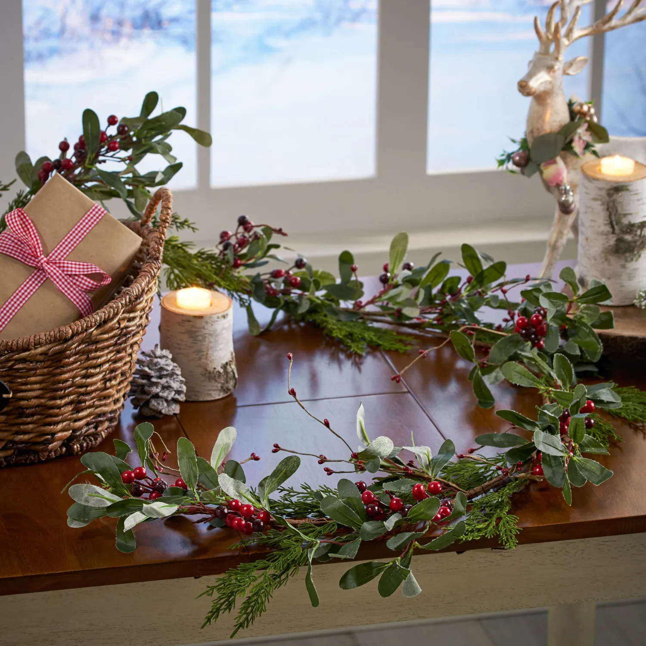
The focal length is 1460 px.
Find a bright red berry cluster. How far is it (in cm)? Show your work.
Position in the image: (243, 517)
Edges: (214, 510), (268, 522)
Size in the image = sqrt((268 - 214)^2 + (522 - 510)^2) = 55 px
True size ≈ 4.5 cm
Distance = focal length * true size / size in the image = 1460 * 4.5 / 55 = 119.5 cm
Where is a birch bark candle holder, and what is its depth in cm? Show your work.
Position in the image: (201, 340)
Edges: (188, 287), (215, 399)
Size in the image = sqrt((215 - 188)^2 + (399 - 287)^2) = 115 px
True size ≈ 11.1 cm
Distance = focal length * true size / size in the image = 1460 * 11.1 / 115 = 140.9 cm
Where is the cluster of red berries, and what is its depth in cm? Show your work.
Position in the image: (82, 150)
Edges: (38, 174), (128, 127)
Size in the image = sqrt((128 - 38)^2 + (174 - 127)^2) = 102 px
True size ≈ 10.5 cm
Distance = focal length * true size / size in the image = 1460 * 10.5 / 102 = 150.3 cm
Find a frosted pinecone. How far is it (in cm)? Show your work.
Position in the image: (157, 383)
Edges: (155, 346), (159, 417)
Size in the image = sqrt((159 - 155)^2 + (417 - 346)^2) = 71 px
True size ≈ 6.8 cm
Distance = focal length * true size / size in the image = 1460 * 6.8 / 71 = 139.8 cm
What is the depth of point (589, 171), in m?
1.531
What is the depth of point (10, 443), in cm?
129.9
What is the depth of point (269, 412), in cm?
141.7
